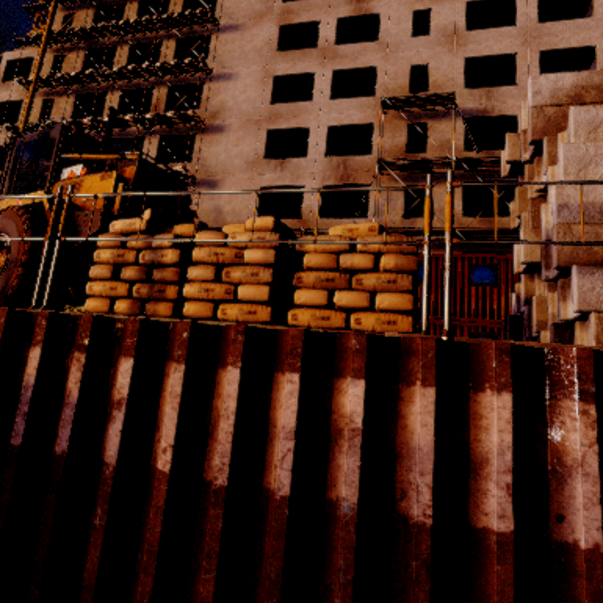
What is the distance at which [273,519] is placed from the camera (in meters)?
3.83

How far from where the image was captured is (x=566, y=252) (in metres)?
4.35

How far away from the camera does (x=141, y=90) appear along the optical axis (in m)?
35.3

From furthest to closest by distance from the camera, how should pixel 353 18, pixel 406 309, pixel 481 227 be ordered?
pixel 353 18 → pixel 481 227 → pixel 406 309

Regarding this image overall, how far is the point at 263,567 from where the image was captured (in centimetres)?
383

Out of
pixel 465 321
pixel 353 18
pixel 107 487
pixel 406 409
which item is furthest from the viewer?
pixel 353 18

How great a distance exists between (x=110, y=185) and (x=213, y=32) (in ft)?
105

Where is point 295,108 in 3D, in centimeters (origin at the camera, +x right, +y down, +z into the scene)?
(-44, -1254, 3161)

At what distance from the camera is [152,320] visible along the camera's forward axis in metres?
4.46

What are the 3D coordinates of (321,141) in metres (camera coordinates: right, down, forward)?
(1.23, -10.04, 30.71)

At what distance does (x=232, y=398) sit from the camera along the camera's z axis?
4.07m

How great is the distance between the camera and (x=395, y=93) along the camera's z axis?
3013 centimetres

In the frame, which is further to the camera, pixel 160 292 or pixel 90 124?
pixel 90 124

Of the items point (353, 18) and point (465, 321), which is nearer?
point (465, 321)

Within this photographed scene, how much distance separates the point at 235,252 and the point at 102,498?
8.65 ft

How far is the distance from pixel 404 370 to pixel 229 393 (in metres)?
1.39

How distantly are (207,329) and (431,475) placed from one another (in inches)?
82.0

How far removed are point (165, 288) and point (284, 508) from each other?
114 inches

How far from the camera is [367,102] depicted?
99.9ft

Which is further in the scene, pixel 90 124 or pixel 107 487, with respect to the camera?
pixel 90 124

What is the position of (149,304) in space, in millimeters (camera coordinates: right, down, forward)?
(-1749, 25, 5667)

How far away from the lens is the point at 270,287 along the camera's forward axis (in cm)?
522

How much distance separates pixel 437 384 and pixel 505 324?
3.87 meters
